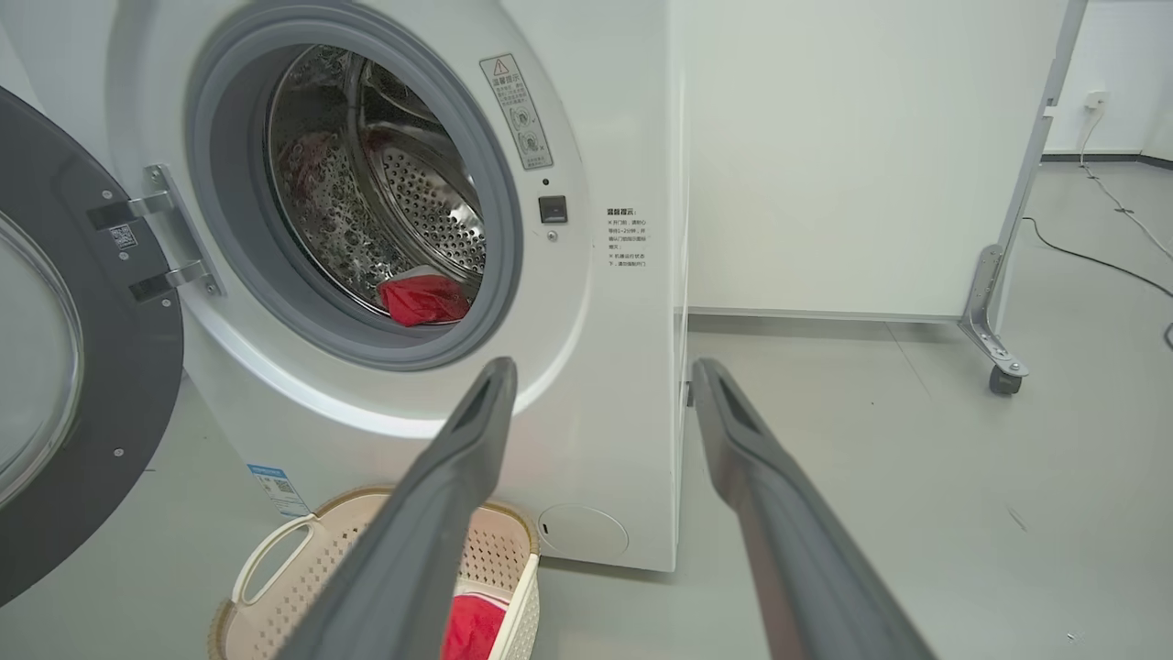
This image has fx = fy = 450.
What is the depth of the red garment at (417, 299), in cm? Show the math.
Actual size ≈ 9.4 cm
Edge pixels: (384, 304), (463, 294)
Size in pixels = sqrt((463 - 384)^2 + (304 - 294)^2) = 80 px
Distance from the camera = focal length * actual size / size in pixels = 450 * 9.4 / 80 = 52.9 cm
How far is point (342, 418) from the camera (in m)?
0.475
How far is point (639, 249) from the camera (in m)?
0.315
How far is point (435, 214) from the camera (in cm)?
71.5
